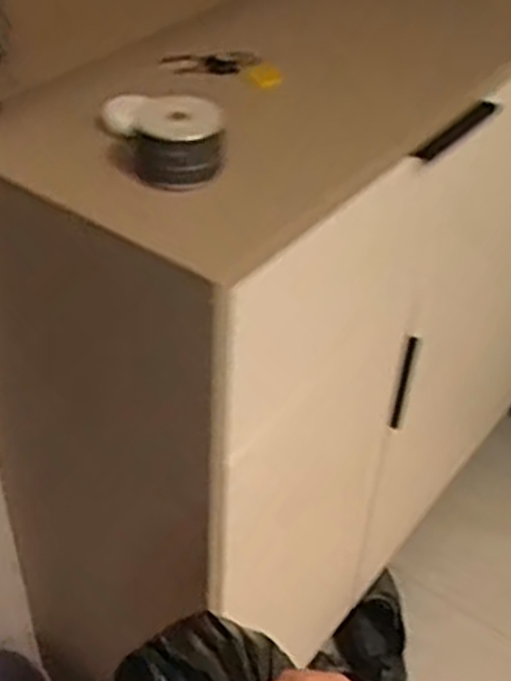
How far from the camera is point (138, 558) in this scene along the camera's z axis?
898mm

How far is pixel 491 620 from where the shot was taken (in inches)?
58.84

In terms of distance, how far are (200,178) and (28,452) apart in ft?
1.256

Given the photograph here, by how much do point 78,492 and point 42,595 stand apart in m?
0.254

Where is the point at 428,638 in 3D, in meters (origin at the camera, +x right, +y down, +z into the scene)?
(0.289, 0.498, 1.476)

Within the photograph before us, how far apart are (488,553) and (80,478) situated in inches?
36.52

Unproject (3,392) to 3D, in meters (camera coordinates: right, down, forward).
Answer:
(-0.254, 0.054, 0.901)

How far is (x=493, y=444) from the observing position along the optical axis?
171.3 centimetres

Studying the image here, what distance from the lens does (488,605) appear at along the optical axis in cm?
151.2

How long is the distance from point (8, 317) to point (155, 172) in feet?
0.712

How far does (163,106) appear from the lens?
72.6 centimetres

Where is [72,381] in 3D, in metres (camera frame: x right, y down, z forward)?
(-0.166, 0.039, 0.813)

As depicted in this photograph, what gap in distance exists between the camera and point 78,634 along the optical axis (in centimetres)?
107.9

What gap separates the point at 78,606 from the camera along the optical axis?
1.041 m

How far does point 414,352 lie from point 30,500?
0.461 metres

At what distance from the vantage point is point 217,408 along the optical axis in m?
0.716

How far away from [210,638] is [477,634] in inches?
38.27

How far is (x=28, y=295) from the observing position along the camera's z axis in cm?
78.5
